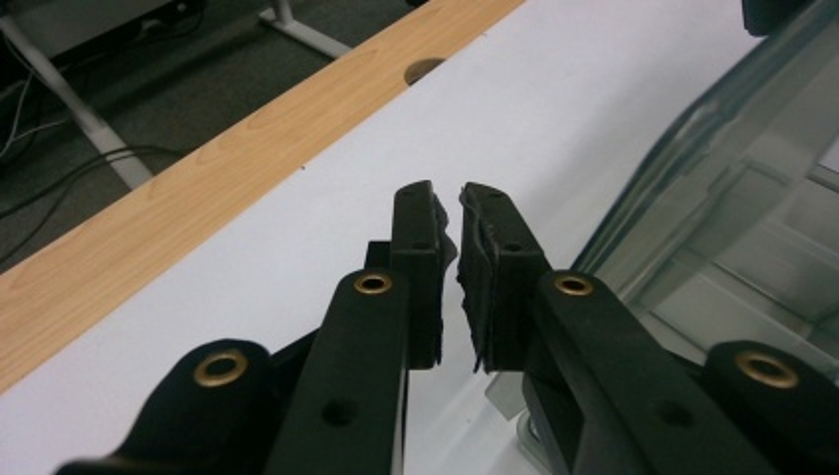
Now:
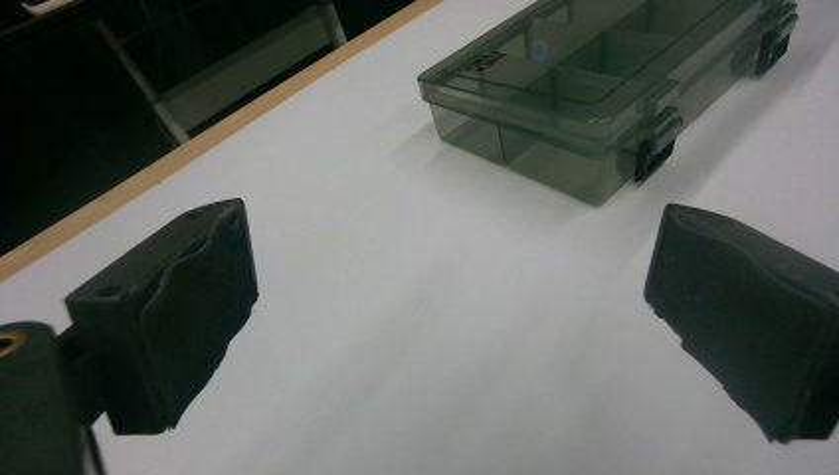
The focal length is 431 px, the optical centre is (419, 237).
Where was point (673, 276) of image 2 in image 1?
on the gripper
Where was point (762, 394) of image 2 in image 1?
on the gripper
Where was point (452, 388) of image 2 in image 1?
out of view
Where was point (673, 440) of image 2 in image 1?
out of view
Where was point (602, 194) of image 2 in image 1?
out of view
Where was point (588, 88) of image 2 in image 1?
out of view
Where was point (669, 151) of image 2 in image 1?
out of view
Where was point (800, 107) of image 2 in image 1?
out of view
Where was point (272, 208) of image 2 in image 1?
out of view
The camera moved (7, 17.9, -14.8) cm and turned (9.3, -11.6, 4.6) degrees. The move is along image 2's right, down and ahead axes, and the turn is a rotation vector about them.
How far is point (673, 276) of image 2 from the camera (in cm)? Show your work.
Same point in image 1: it moves with the camera, so can't triangulate
Estimated depth ≈ 8.7 cm
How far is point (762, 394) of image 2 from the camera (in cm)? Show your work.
Same point in image 1: it moves with the camera, so can't triangulate
Estimated depth ≈ 7.0 cm
